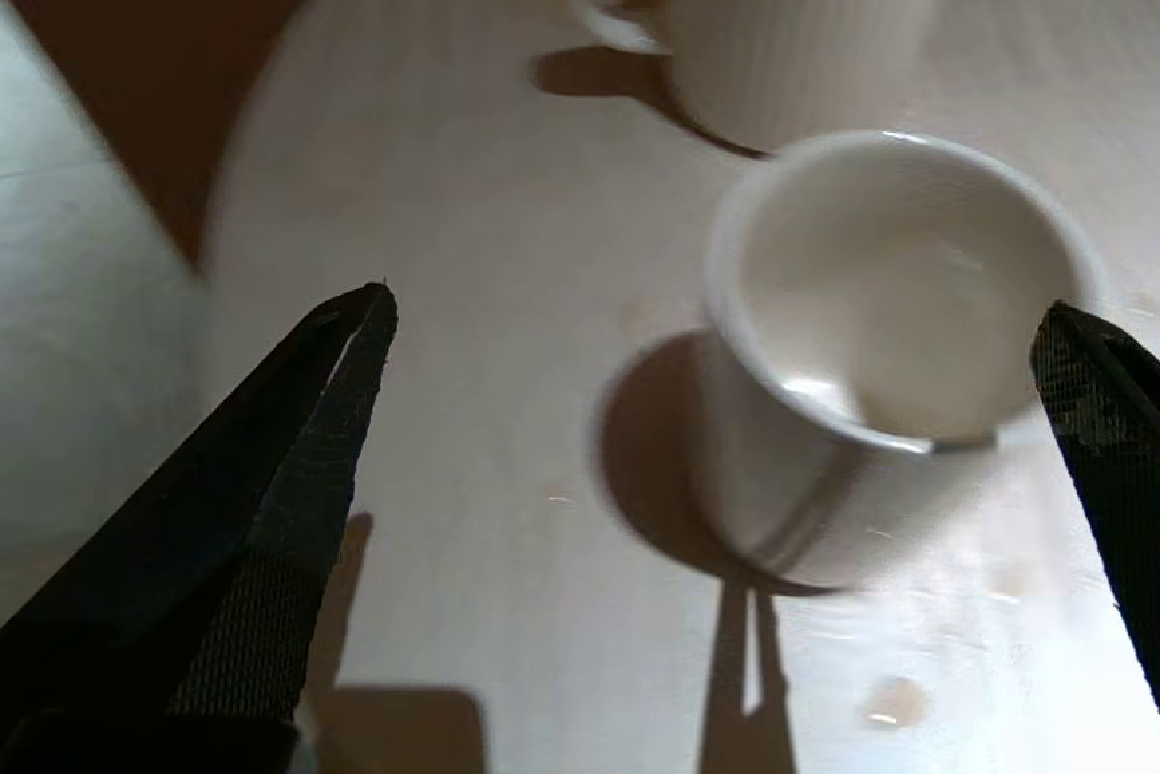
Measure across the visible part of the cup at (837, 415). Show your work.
Real span ~ 12.7 cm
Edges: (770, 572), (954, 144)
Span in the image = sqrt((954 - 770)**2 + (572 - 144)**2) = 466 px
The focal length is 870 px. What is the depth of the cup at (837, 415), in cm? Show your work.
Depth = focal length * real span / span in the image = 870 * 12.7 / 466 = 23.7 cm
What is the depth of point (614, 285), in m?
0.315
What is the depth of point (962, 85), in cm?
37.7
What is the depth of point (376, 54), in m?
0.376
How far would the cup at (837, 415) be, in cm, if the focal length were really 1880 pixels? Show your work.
Depth = focal length * real span / span in the image = 1880 * 12.7 / 466 = 51.2 cm
